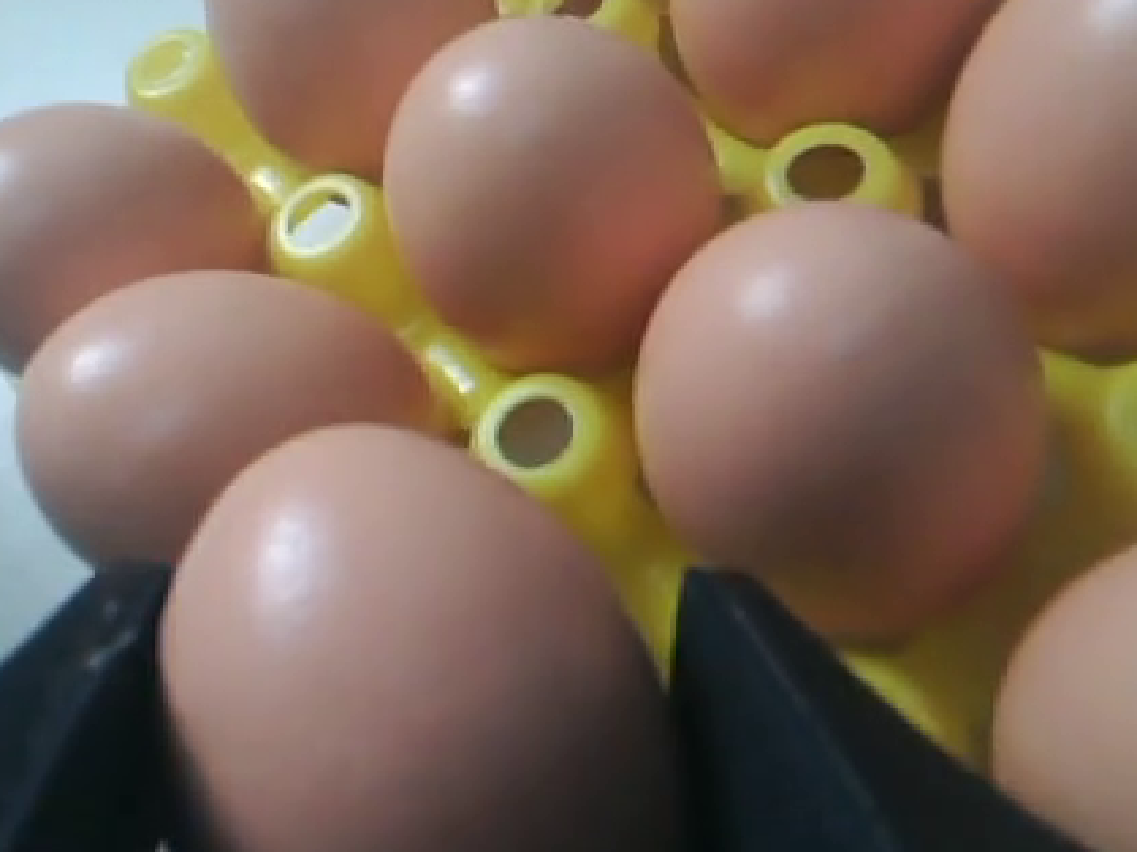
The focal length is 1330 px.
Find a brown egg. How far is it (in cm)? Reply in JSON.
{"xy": [432, 793], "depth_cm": 9.0}
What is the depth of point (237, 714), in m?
0.094
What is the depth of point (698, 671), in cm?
10.8
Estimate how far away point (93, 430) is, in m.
0.150
